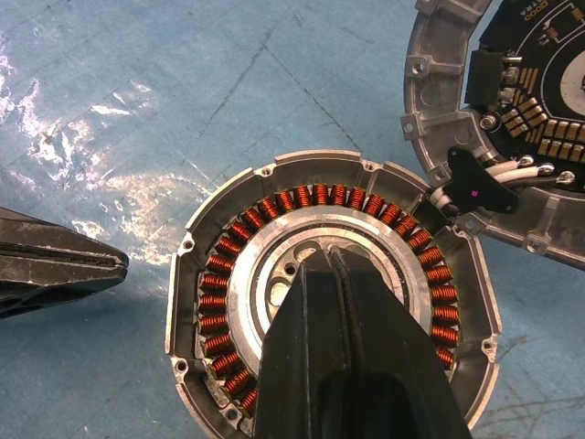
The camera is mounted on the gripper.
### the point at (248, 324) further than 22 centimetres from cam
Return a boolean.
False

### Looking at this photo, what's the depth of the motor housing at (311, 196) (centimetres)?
12.6 centimetres.

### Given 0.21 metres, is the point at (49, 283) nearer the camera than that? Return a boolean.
True

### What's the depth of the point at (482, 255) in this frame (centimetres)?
11.0 centimetres.

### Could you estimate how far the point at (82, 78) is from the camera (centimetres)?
17.4 centimetres.

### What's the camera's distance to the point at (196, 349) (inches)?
4.2 inches.

